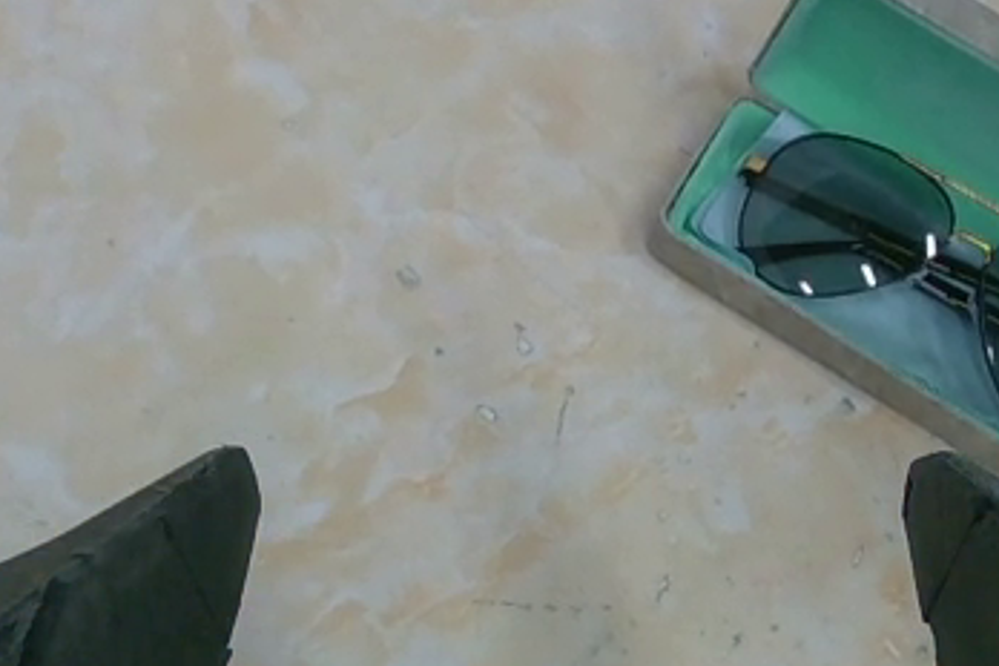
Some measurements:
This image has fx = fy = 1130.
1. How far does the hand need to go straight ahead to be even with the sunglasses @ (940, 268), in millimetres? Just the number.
162
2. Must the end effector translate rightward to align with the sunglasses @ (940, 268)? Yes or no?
Yes.
